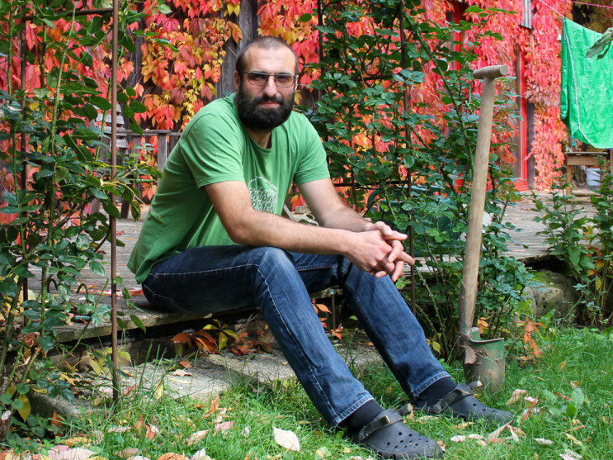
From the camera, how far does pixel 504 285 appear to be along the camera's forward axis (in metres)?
2.94

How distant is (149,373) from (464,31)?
1.82 meters

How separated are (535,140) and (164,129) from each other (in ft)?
20.0

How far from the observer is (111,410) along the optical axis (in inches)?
83.5

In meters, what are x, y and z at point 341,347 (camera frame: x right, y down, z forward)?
(0.13, 0.44, 2.95)

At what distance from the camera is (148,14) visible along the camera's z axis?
206 centimetres

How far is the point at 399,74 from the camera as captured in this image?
9.50ft

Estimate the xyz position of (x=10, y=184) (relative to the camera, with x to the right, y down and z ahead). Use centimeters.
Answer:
(-107, -16, 282)

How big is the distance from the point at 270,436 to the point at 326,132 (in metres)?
1.44

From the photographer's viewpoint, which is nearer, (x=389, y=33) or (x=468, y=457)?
(x=468, y=457)

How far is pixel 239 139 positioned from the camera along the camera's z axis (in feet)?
8.35

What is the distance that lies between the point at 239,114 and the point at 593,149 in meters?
10.6

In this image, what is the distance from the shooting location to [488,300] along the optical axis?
9.78 ft

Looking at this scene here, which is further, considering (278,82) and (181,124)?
(181,124)

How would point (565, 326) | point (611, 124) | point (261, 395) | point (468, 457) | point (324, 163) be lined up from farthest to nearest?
point (611, 124), point (565, 326), point (324, 163), point (261, 395), point (468, 457)

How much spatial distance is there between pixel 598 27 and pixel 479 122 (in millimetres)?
10472

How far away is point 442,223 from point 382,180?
0.29 meters

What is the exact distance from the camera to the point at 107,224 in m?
2.12

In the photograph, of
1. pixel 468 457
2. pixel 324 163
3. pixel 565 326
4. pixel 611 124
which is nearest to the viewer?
pixel 468 457

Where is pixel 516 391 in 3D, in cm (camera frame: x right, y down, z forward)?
(71, 54, 260)

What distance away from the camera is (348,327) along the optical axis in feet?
10.7

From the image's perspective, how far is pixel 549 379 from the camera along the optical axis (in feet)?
9.08

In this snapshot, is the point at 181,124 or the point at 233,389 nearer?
the point at 233,389
